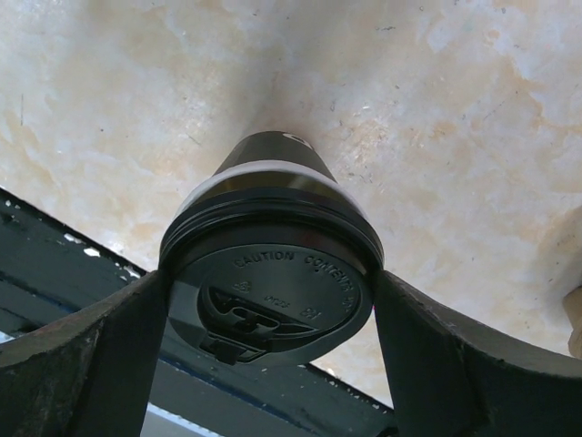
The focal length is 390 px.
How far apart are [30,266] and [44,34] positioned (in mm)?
165

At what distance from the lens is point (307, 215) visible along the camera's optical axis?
0.427 ft

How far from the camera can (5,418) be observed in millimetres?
57

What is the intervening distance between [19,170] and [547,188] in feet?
1.184

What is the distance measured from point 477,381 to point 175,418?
36.0 centimetres

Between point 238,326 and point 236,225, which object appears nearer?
point 236,225

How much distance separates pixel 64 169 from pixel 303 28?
179mm

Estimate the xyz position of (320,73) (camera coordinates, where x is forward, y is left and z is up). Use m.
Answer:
(0.236, -0.018, 0.087)

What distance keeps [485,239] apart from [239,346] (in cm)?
21.6

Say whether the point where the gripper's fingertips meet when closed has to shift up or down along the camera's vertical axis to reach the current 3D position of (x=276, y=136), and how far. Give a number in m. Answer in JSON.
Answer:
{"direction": "up", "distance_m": 0.071}

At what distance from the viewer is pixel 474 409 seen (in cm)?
7.3

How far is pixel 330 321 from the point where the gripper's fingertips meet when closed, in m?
0.029

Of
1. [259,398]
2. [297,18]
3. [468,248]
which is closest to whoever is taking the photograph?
[297,18]

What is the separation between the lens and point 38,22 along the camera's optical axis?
0.219 metres

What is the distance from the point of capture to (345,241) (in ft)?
0.443

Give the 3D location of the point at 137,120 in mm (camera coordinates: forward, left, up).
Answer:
(245, 97, 62)

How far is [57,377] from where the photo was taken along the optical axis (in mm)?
70

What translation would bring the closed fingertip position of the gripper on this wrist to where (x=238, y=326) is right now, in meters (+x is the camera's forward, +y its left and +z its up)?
(0.005, 0.013, -0.021)

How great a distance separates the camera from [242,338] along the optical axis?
156 millimetres

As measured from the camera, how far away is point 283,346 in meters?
0.160

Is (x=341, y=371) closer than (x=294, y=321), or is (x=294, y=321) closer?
(x=294, y=321)

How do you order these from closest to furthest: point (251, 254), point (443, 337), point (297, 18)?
point (443, 337), point (251, 254), point (297, 18)

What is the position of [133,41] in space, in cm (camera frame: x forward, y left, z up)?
(22.5, 9.2, 10.3)

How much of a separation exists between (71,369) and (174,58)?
0.657 ft

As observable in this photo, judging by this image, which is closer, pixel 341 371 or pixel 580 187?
pixel 580 187

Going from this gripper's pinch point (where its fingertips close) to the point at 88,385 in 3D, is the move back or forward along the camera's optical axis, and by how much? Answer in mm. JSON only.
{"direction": "back", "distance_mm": 66}

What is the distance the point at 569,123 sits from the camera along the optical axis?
10.04 inches
